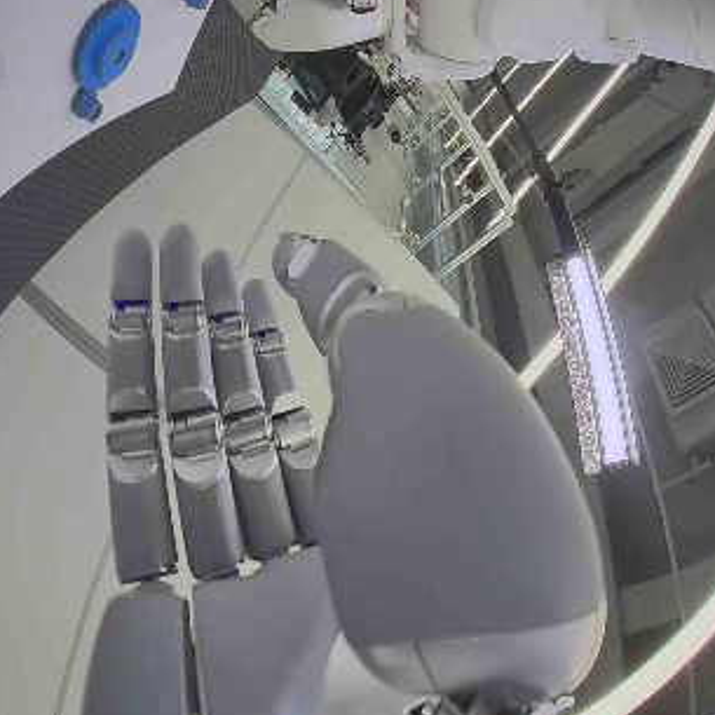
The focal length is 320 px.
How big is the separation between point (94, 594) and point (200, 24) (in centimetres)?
130.7

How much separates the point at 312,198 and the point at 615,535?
2754 mm

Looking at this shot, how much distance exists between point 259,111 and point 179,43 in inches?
38.47

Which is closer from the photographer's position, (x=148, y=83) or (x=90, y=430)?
(x=148, y=83)

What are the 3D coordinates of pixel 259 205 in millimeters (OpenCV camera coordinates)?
(-410, -510, 1235)

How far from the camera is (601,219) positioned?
8.205 ft

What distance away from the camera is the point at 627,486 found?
72.83 inches

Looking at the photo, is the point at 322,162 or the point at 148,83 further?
the point at 322,162

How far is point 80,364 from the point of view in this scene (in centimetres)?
88.4

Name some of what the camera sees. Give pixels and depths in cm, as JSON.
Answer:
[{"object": "ceiling light strip", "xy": [591, 345], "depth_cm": 55.5}]

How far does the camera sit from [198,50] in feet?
0.90

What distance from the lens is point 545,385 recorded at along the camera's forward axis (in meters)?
2.47

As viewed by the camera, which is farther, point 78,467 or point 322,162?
point 322,162

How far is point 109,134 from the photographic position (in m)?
0.23

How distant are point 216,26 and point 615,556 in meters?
3.00

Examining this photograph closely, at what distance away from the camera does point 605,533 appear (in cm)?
189.3

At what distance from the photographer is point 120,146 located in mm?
269

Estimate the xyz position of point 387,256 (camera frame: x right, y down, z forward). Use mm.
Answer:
(128, -338, 1306)
